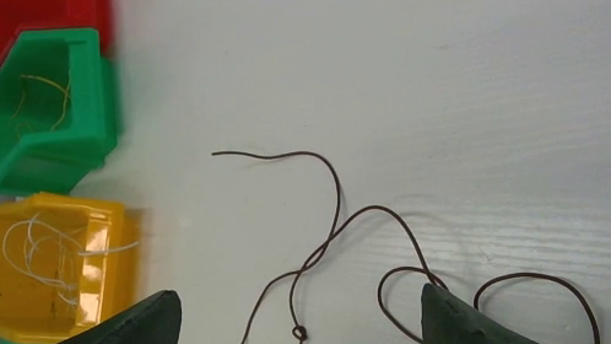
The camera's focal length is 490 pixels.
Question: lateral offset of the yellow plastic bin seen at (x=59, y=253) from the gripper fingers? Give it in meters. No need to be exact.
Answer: left: 0.26 m

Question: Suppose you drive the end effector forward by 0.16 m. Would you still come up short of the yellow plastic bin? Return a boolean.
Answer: true

